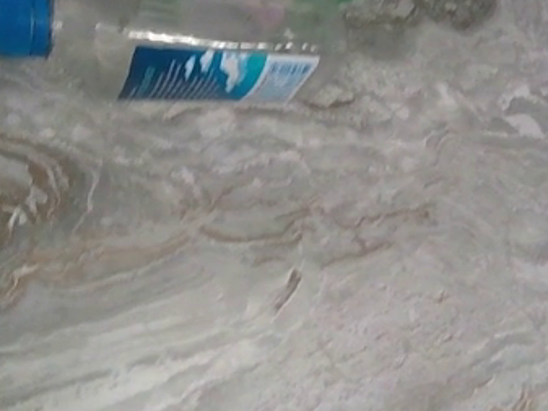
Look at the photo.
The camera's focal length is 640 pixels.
### Roughly how much farther back than point (477, 276) is point (464, 26)? Measure in cm. Just the number.
10.2

### Relative to the camera, is the blue cap at (20, 20) farther off than point (337, 215)?
No

### How far away does point (256, 312) sit from the point where this was shot? Measure in cm. Just the number.
29.0

### Along the viewing direction, how far away is point (313, 275)? Measure in cm. Just the number.
31.1

